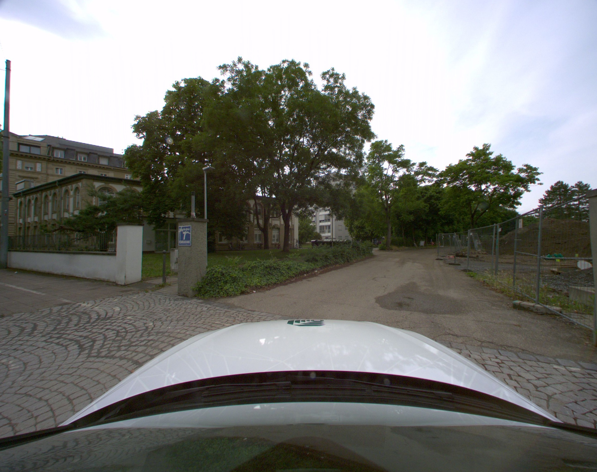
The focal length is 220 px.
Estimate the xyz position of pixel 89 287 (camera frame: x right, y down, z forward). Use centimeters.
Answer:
(-658, 160, 689)

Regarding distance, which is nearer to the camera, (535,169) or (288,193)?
(288,193)

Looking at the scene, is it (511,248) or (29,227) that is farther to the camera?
(29,227)

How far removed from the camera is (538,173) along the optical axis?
21.2 meters

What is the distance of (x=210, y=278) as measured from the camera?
5833 millimetres

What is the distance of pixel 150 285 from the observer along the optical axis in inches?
271

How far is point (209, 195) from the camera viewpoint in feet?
47.2

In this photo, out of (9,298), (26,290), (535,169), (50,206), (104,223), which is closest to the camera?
(9,298)

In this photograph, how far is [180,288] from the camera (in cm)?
573

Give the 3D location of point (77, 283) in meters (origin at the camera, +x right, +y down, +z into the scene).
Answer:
(-7.67, 1.64, 7.62)

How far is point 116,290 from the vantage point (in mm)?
6522

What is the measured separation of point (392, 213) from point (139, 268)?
31.2m

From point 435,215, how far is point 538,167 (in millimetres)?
14962

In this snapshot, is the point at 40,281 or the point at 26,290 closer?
the point at 26,290

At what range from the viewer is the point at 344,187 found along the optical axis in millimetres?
14377

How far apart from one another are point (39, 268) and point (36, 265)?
0.36 meters

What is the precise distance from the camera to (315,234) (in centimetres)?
6077

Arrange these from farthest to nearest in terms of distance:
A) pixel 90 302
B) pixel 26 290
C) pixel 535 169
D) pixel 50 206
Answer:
pixel 50 206 > pixel 535 169 > pixel 26 290 > pixel 90 302

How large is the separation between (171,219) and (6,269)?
12.9 meters

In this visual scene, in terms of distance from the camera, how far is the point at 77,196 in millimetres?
22982

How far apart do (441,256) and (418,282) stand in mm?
15128

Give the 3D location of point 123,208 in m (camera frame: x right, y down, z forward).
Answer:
(-14.22, -2.02, 17.77)

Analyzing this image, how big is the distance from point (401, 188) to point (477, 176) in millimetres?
7197
